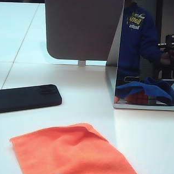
nearer of the spot at pixel [68, 19] and the spot at pixel [15, 96] - the spot at pixel [15, 96]
sensor-to-spot at pixel [108, 74] distance - 687 millimetres
the spot at pixel [137, 35] compared to the spot at pixel [80, 87], nearer - the spot at pixel [137, 35]
range to the black phone at [24, 97] - 550 millimetres
the spot at pixel [172, 145] camera distance - 464 millimetres
